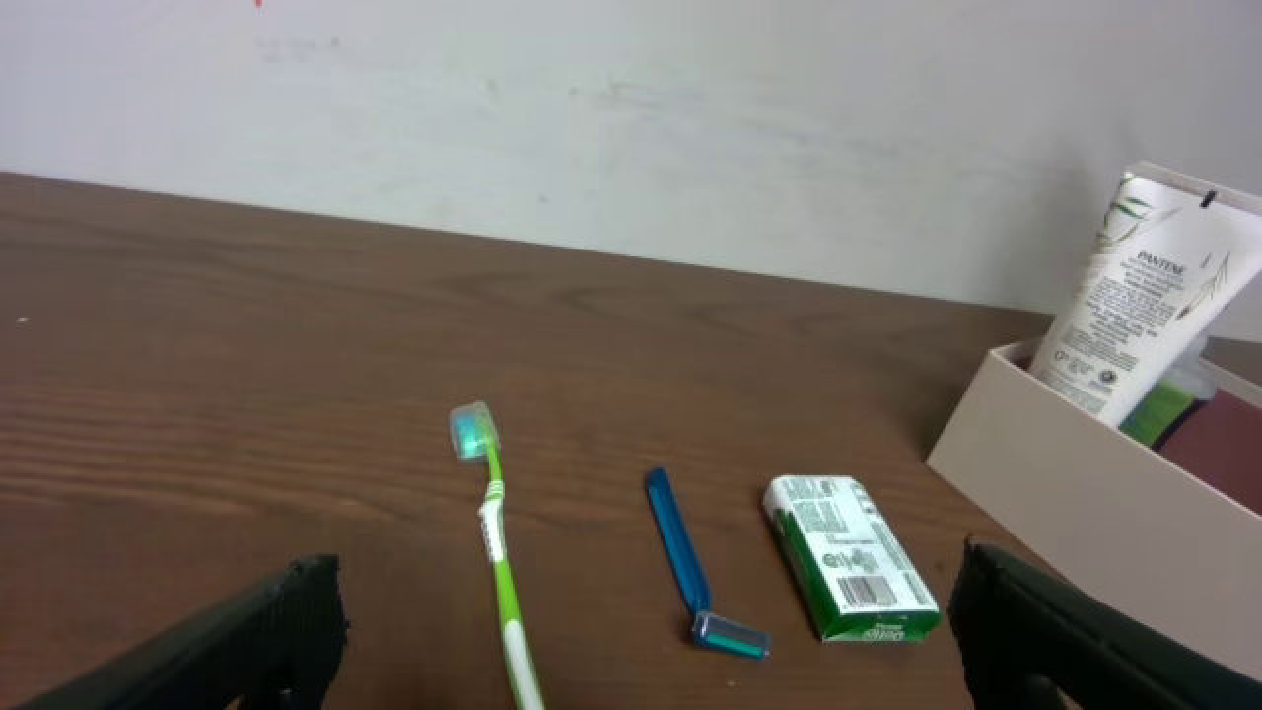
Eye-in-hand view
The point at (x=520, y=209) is thirty-one millimetres above the table.
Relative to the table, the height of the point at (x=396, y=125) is eighty-nine millimetres.
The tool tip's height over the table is one hundred sixty-six millimetres.
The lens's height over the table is two hundred forty-four millimetres.
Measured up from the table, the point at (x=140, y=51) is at one hundred twelve millimetres.
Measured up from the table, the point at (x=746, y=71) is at one hundred eighty-three millimetres.
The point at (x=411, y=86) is one hundred twenty-two millimetres above the table.
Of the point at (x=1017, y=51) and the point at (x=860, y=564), the point at (x=1017, y=51) is higher.
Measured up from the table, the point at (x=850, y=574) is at twenty-seven millimetres.
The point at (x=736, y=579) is zero millimetres above the table.
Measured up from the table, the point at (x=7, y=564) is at zero millimetres.
